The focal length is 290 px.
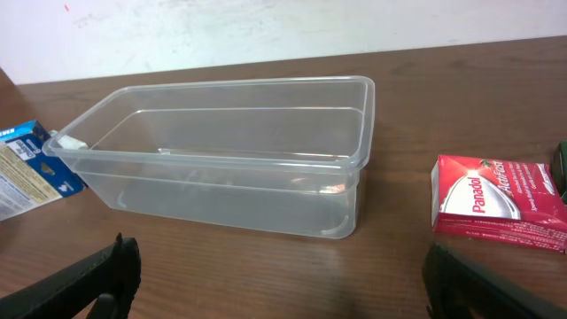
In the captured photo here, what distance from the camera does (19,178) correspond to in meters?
0.329

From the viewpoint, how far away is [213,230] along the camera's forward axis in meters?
0.289

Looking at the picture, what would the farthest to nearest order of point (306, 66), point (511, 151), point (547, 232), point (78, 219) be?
1. point (306, 66)
2. point (78, 219)
3. point (511, 151)
4. point (547, 232)

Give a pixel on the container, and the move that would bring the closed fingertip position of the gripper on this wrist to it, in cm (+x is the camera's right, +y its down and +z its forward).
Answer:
(213, 185), offset (-5.5, -1.3, 14.0)

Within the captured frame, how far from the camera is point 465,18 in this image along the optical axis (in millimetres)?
469

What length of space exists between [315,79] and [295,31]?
318 mm

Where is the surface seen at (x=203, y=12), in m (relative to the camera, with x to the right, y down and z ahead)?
(-0.154, -0.289, 0.568)

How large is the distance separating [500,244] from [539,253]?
24 millimetres

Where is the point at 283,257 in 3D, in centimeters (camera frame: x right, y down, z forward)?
(0.2, 8.7, 25.2)

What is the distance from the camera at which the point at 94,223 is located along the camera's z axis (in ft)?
1.079

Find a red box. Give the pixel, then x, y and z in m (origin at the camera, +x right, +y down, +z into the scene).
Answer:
(500, 204), at (0.167, 0.035, 0.216)

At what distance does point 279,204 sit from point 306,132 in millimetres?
114

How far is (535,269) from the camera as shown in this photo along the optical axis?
0.677 feet

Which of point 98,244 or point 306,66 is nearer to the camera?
point 98,244

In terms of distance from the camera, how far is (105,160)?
258mm

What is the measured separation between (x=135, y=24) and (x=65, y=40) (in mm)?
222

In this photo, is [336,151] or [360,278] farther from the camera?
[336,151]

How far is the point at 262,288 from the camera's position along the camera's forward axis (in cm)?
23.5

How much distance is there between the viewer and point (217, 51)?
618mm
